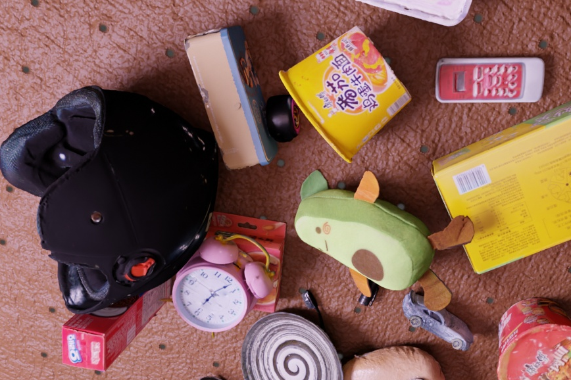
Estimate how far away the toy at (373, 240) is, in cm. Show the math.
Edge pixels: (295, 221), (451, 296)
Actual size across the line of sight ~ 23.0 cm
Apparent size = sqrt((451 - 295)**2 + (296 - 221)**2) = 173 px
Focal length ~ 600 px
Depth = focal length * actual size / apparent size = 600 * 23.0 / 173 = 79.8 cm
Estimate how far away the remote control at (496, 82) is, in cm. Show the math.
Edge pixels: (435, 79), (543, 79)
Actual size across the line of sight ~ 13.7 cm
Apparent size = 543 - 435 = 108 px
Depth = focal length * actual size / apparent size = 600 * 13.7 / 108 = 76.1 cm
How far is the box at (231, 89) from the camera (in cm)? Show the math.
Edge pixels: (210, 30), (253, 166)
Actual size across the line of sight ~ 17.9 cm
Apparent size = sqrt((253 - 210)**2 + (166 - 30)**2) = 143 px
Depth = focal length * actual size / apparent size = 600 * 17.9 / 143 = 75.1 cm
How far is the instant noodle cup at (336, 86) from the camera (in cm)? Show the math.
Edge pixels: (281, 71), (349, 162)
Actual size across the line of sight ~ 13.8 cm
Apparent size = sqrt((349 - 281)**2 + (162 - 71)**2) = 114 px
Depth = focal length * actual size / apparent size = 600 * 13.8 / 114 = 72.6 cm
